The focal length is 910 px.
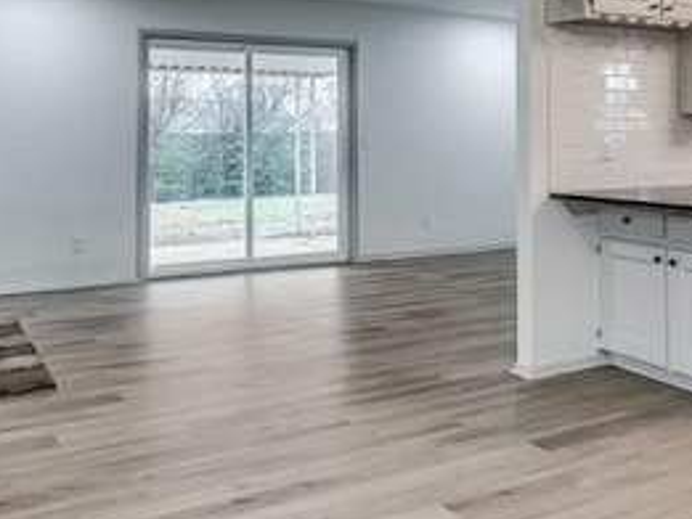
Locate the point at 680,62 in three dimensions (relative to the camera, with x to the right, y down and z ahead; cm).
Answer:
(187, -111, 482)

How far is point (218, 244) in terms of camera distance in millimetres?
8548

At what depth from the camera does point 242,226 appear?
8.59 m

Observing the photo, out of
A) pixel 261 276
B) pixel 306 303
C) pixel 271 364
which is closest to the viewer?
pixel 271 364

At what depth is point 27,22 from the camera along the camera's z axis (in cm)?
768

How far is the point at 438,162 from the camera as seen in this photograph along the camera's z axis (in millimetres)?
9263

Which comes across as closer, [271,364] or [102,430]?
[102,430]

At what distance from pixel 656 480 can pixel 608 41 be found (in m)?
2.43

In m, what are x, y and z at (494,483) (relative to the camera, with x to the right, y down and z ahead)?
(0.53, 0.77, 3.24)

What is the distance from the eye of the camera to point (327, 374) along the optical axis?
16.0ft

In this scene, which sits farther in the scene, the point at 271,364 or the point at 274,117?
the point at 274,117

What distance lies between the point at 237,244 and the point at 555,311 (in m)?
4.47

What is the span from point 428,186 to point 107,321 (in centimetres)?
372

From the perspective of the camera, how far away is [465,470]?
11.1 ft

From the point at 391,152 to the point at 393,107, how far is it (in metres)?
0.45

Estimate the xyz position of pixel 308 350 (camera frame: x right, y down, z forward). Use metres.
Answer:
(-0.18, 0.50, 5.42)

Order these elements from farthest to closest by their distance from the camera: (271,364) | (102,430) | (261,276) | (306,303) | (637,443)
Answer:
(261,276), (306,303), (271,364), (102,430), (637,443)

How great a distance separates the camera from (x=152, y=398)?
463cm

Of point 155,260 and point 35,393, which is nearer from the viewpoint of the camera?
point 35,393

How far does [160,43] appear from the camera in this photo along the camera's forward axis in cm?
814

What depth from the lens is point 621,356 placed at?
462 cm

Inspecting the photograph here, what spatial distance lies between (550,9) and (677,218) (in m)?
1.24

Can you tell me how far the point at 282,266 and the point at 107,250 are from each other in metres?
1.47
